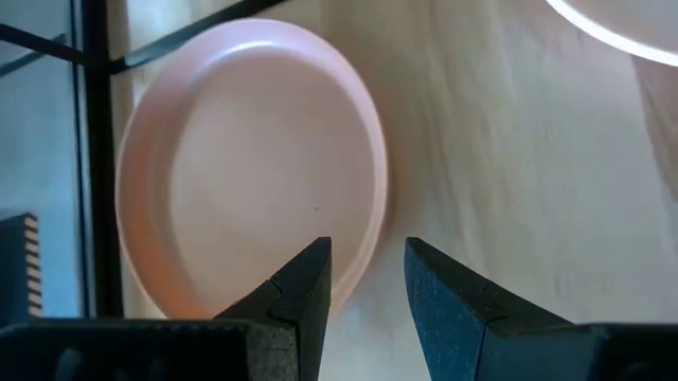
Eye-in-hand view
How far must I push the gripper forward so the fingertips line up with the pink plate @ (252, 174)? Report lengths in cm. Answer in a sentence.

Projected onto the approach axis, the distance from the fingertips to the pink plate @ (252, 174) comes to 10.6 cm.

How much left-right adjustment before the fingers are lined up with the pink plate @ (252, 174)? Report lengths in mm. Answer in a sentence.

The sideways correction needed to align the end effector with the pink plate @ (252, 174) is 65 mm to the left.

